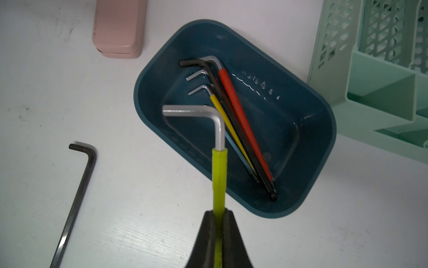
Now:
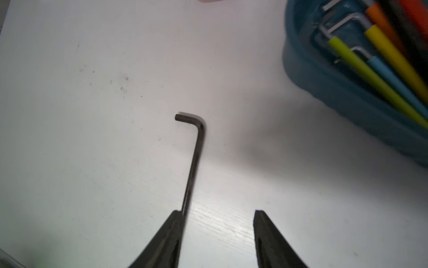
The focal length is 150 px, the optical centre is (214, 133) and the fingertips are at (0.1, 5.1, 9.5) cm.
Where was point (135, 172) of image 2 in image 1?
[21, 196]
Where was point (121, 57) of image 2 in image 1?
[24, 89]
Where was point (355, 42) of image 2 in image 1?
[205, 102]
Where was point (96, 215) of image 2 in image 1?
out of view
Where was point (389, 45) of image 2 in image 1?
[219, 107]
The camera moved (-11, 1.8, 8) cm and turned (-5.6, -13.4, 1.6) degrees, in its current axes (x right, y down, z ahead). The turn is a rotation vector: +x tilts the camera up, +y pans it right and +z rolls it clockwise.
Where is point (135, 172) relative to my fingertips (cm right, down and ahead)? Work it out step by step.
Match in image 1: (21, 196)
Lens distortion: small
Corrected for the turn = (21, 196) rotated by (5.6, 13.4, -1.6) degrees = (99, 172)
Disparity in x = 99 - 135 = -36 px
Pixels from centre = 99 - 214 = -115 px
Depth = (focal length * move right - pixels from centre * move ahead) / disparity = (150 * (-11) - (-115) * 8) / (-36) = (-1650 - (-920)) / (-36) = -730 / (-36) = 20.3 cm
Right of the camera ≈ -10.7 cm
Down from the camera ≈ 5.0 cm
From the fingertips = (right, down, depth) - fingertips = (-10.7, 5.0, 20.3) - (0.1, 5.1, 9.5) = (-10.8, -0.1, 10.8) cm
Would the fingertips close on that exact spot? no
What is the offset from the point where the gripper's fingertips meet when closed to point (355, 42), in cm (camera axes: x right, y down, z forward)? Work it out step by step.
Match in image 1: (205, 102)
Lens distortion: small
Corrected for the turn = (205, 102) rotated by (5.6, 13.4, -1.6) degrees = (239, 86)
Disparity in x = 239 - 355 = -116 px
Pixels from centre = 239 - 214 = 25 px
Depth = (focal length * move right - pixels from centre * move ahead) / disparity = (150 * (-11) - 25 * 8) / (-116) = (-1650 - 200) / (-116) = -1850 / (-116) = 15.9 cm
Right of the camera ≈ 15.0 cm
Down from the camera ≈ -8.9 cm
From the fingertips = (right, down, depth) - fingertips = (15.0, -8.9, 15.9) - (0.1, 5.1, 9.5) = (14.9, -14.0, 6.4) cm
Would the fingertips close on that exact spot? no
